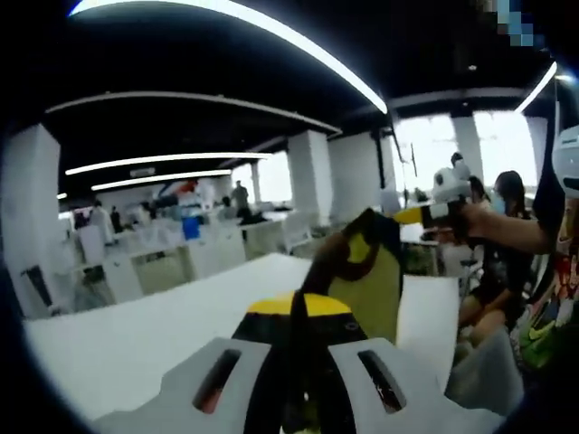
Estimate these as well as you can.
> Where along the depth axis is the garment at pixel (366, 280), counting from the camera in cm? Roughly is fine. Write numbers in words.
Sixteen centimetres.
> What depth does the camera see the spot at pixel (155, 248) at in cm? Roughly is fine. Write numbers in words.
One hundred seventy-five centimetres.
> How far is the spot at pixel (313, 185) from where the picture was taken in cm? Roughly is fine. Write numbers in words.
Four hundred fifty-three centimetres.
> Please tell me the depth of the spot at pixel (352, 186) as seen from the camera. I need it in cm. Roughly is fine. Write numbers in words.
Four hundred ninety-nine centimetres.
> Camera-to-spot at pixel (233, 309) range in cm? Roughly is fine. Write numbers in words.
Sixty-eight centimetres.
